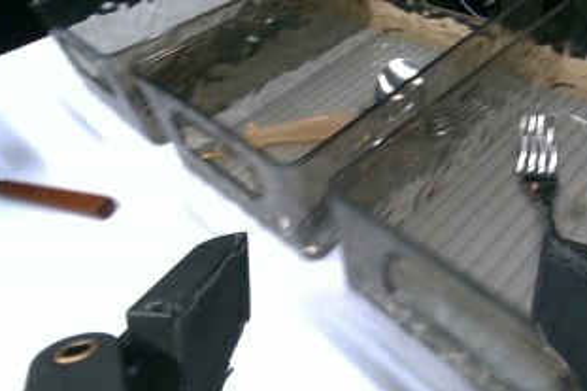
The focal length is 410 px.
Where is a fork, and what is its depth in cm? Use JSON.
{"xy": [536, 155], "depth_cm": 27.9}
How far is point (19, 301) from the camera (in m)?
0.245
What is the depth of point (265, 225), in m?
0.258
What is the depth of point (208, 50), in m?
0.306
